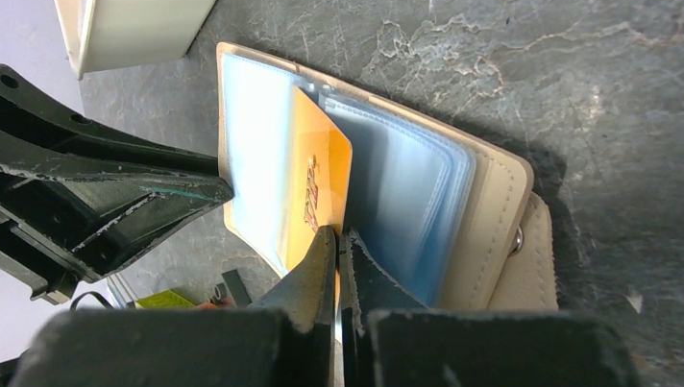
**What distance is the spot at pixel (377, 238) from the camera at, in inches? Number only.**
5.4

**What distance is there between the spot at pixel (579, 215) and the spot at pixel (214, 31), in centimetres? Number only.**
19.8

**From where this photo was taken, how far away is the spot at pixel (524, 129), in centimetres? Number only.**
9.9

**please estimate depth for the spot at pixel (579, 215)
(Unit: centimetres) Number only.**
9.3

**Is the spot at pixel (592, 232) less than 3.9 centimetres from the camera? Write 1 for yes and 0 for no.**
0

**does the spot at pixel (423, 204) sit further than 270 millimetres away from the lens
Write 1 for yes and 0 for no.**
0

